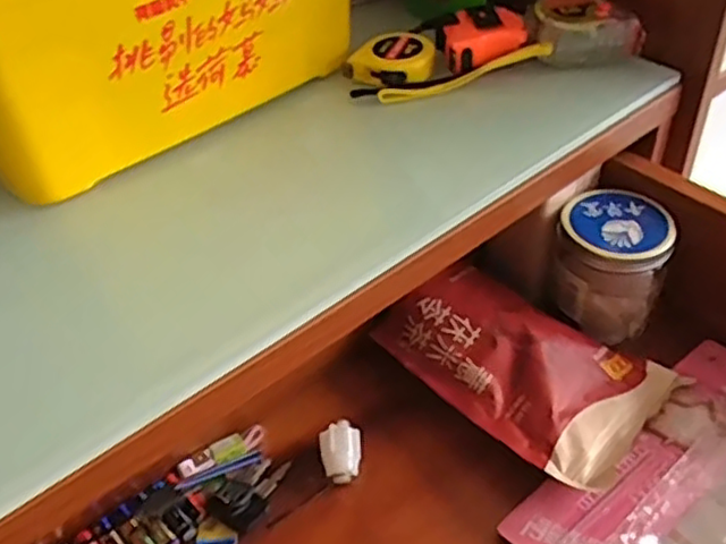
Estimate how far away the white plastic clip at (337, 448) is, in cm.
52.5
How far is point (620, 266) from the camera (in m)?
0.548
